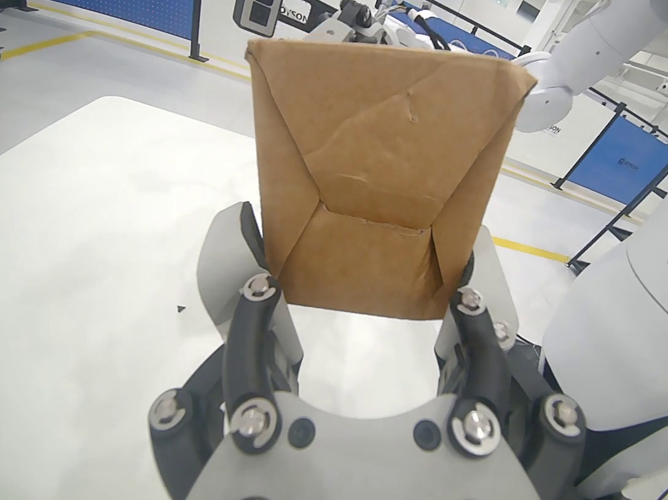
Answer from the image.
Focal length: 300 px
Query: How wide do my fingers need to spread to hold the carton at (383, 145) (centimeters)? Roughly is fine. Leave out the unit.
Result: 7
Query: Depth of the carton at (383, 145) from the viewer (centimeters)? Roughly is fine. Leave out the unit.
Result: 9
